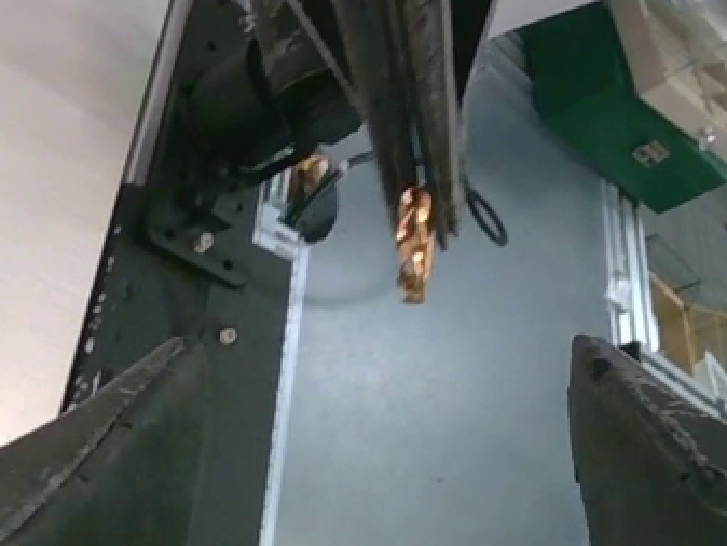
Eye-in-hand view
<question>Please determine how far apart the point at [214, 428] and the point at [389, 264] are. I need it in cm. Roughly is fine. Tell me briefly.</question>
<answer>Straight-line distance, the point at [214, 428] to the point at [389, 264]: 21 centimeters.</answer>
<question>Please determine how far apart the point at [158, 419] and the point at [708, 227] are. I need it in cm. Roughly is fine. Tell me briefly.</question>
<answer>Straight-line distance, the point at [158, 419] to the point at [708, 227]: 360 centimeters.</answer>
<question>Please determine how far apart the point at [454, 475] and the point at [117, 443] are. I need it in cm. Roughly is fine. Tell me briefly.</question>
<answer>Straight-line distance, the point at [454, 475] to the point at [117, 443]: 55 centimeters.</answer>
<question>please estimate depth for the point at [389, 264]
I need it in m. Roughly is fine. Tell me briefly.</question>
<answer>The range from the camera to the point at [389, 264] is 0.65 meters.</answer>
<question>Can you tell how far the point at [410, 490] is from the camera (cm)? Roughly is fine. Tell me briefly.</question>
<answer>The camera is separated from the point at [410, 490] by 59 centimeters.</answer>
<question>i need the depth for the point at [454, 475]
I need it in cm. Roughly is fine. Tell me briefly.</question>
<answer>The distance from the camera to the point at [454, 475] is 63 centimeters.</answer>
